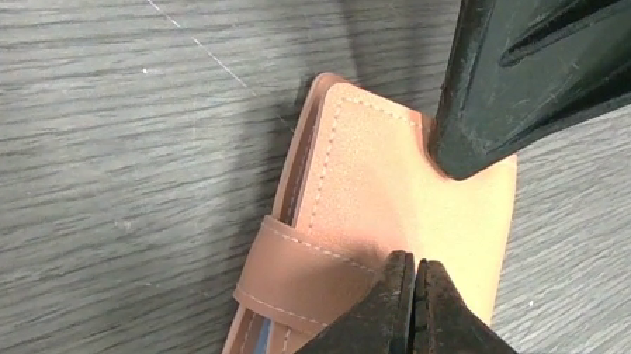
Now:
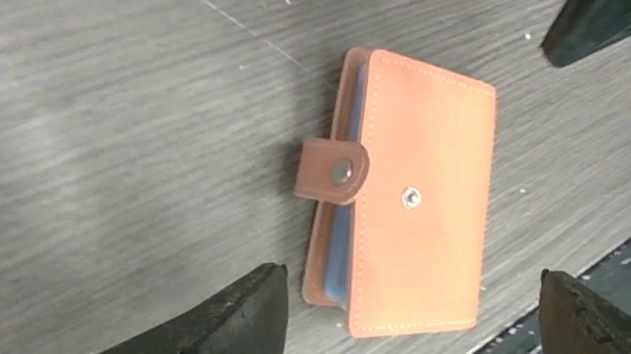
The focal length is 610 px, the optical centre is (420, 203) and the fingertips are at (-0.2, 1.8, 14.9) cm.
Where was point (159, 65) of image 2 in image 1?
out of view
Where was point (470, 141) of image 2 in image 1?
[476, 225]
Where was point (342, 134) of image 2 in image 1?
[289, 198]
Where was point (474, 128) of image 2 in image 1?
[484, 209]
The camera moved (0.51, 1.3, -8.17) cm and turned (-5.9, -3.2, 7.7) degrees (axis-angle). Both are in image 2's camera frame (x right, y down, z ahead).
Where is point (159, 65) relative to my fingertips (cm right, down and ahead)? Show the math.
Same point in image 1: out of view, so can't triangulate
Estimated depth ≈ 20.6 cm
Right of the camera = (x - centre x) × depth / focal length = (159 - 420) × 20.6 / 610 = -8.8 cm
Down from the camera = (y - centre y) × depth / focal length = (65 - 203) × 20.6 / 610 = -4.7 cm
Offset = (right, down, depth) - fingertips = (-8.8, -4.7, 20.6) - (-0.2, 1.8, 14.9) = (-8.6, -6.5, 5.7) cm
Between the fingers? no
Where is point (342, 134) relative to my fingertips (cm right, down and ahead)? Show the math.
Same point in image 1: (289, 198)
Lens distortion: small
With the camera's turn undone = (289, 198) rotated by (5.9, 3.2, -7.7) degrees = (320, 151)
Shift in x = 320 - 342 = -22 px
Pixels from centre = 320 - 420 = -100 px
Depth = (focal length × move right - pixels from centre × move ahead) / shift = (610 × 0.51 - (-100) × (-8.17)) / (-22) = (311.1 - 817) / (-22) = -505.9 / (-22) = 23.0 cm
Right of the camera = (x - centre x) × depth / focal length = (342 - 420) × 23.0 / 610 = -2.9 cm
Down from the camera = (y - centre y) × depth / focal length = (134 - 203) × 23.0 / 610 = -2.6 cm
Offset = (right, down, depth) - fingertips = (-2.9, -2.6, 23.0) - (-0.2, 1.8, 14.9) = (-2.7, -4.4, 8.1) cm
Between the fingers? no
